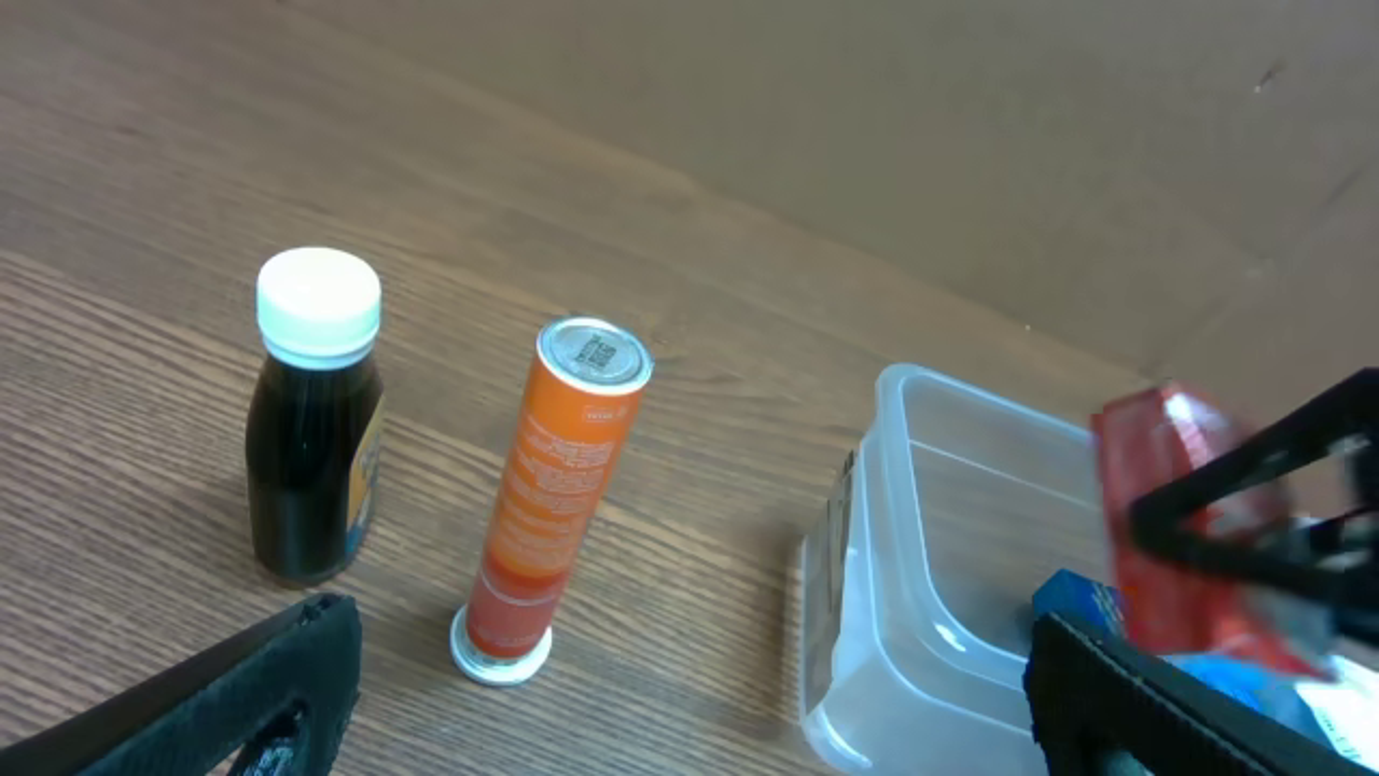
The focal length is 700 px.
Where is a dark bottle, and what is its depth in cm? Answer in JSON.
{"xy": [313, 421], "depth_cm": 19.0}
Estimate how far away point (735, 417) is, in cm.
38.6
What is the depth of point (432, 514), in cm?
27.5
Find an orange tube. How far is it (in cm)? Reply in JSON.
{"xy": [556, 496], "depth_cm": 17.5}
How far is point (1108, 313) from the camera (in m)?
0.60
